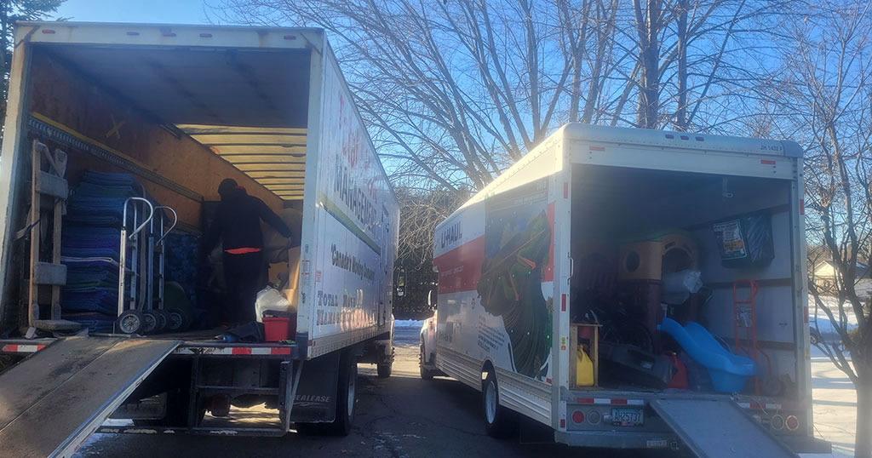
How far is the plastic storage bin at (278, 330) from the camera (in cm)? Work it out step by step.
Edge pixels: (263, 329), (294, 329)
Actual size: about 25.1 cm
Size in pixels = 294 - 263 = 31 px
Focal length: about 640 px
Distance from the camera = focal length * actual size / size in pixels = 640 * 25.1 / 31 = 518.2 cm
